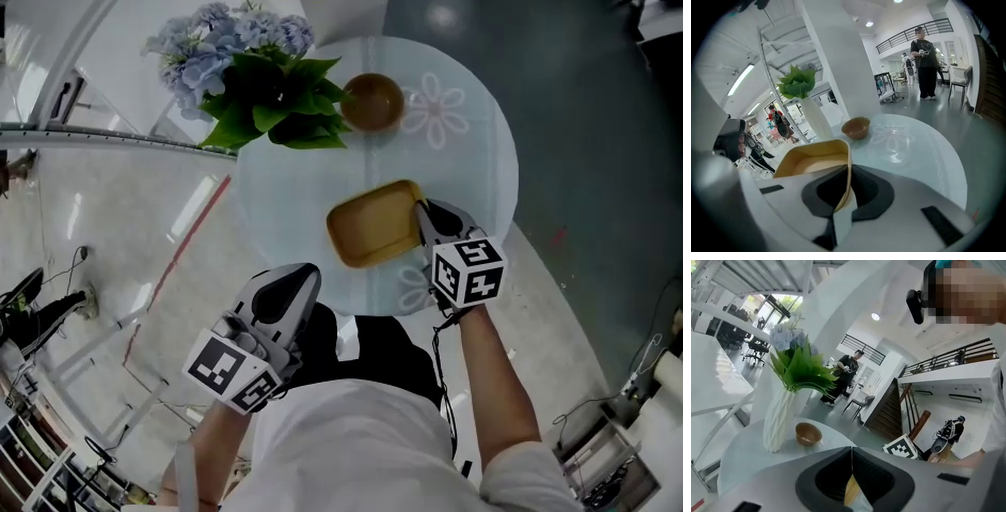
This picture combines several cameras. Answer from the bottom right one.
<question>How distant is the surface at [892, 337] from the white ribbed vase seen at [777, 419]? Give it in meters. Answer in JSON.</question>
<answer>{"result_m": 6.45}</answer>
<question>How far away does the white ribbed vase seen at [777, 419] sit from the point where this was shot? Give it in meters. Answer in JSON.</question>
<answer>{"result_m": 0.20}</answer>
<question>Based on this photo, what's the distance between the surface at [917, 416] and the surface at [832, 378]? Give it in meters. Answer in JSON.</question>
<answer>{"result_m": 3.32}</answer>
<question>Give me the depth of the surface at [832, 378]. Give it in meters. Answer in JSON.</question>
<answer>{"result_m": 0.24}</answer>
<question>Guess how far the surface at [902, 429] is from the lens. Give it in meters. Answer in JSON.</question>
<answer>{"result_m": 2.76}</answer>
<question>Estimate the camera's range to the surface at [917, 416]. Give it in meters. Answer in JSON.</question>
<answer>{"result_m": 2.53}</answer>
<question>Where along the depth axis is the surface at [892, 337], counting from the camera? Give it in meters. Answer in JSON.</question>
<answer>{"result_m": 5.22}</answer>
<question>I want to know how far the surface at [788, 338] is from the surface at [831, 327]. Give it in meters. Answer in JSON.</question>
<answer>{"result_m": 0.33}</answer>
